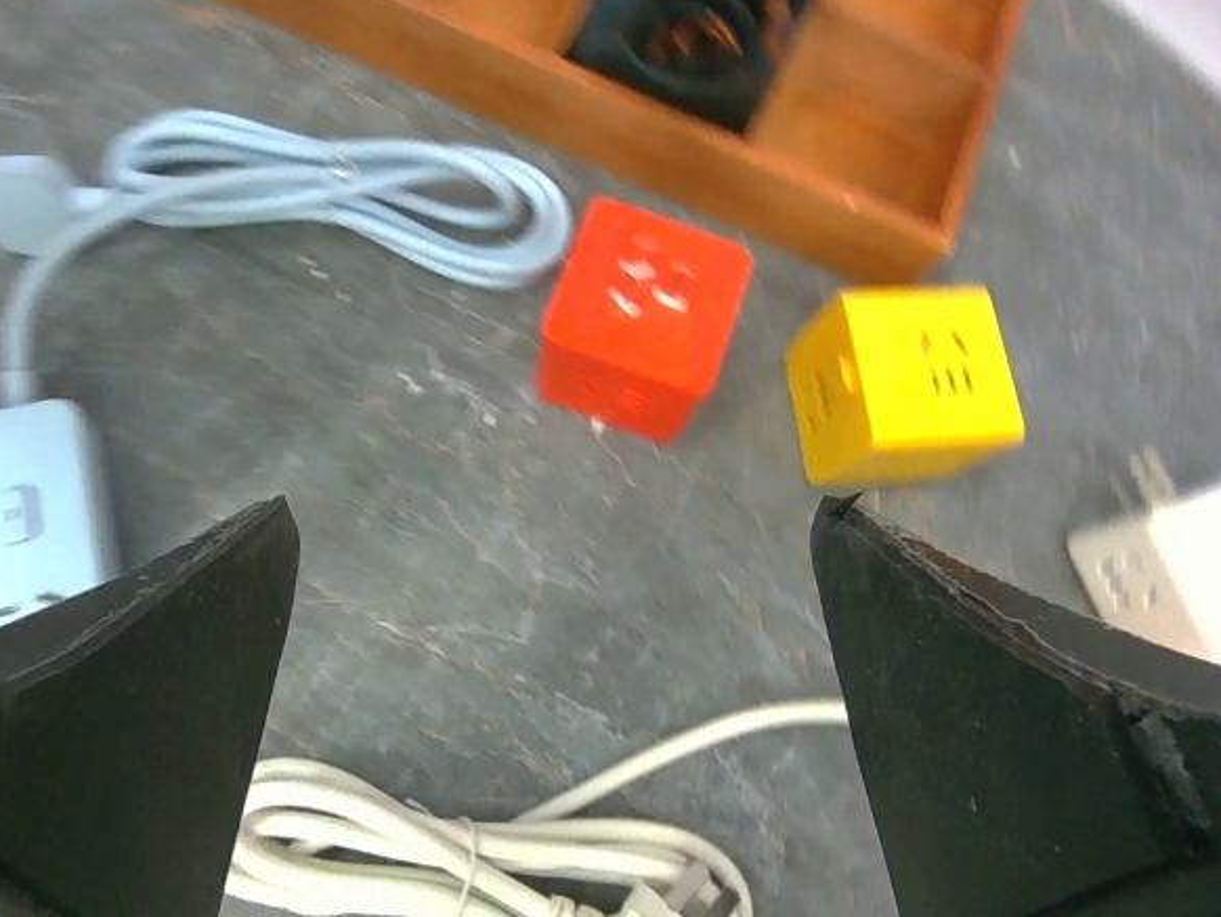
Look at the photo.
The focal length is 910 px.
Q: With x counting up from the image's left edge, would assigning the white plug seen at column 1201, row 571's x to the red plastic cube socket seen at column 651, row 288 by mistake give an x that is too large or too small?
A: too large
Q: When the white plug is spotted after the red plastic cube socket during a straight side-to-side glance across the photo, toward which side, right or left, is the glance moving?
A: right
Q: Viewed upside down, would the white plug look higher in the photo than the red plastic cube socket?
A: yes
